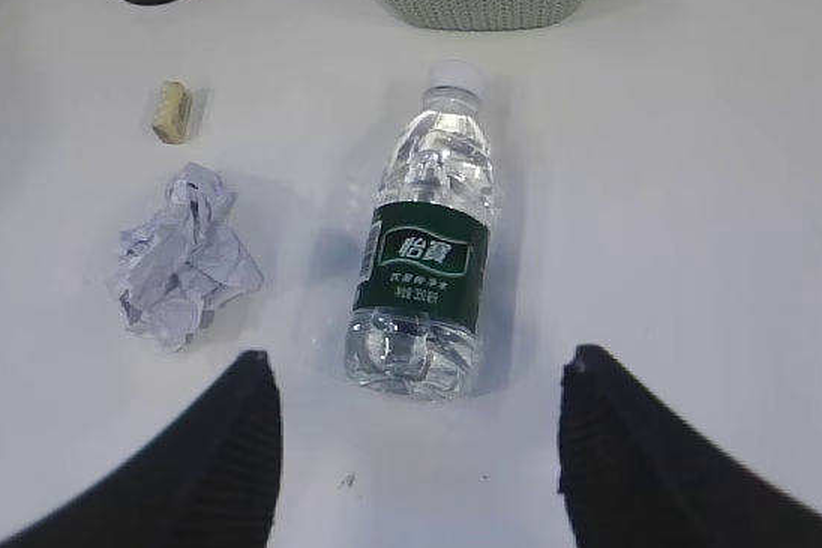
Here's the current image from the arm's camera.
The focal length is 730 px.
the bottle at (426, 251) forward separation from fingertips along the gripper's axis (meters)	0.202
gripper approach distance the paper at (180, 260) (meters)	0.231
the paper at (180, 260) left/right from fingers (meters)	0.113 left
the bottle at (426, 251) sideways correction (meters)	0.009 right
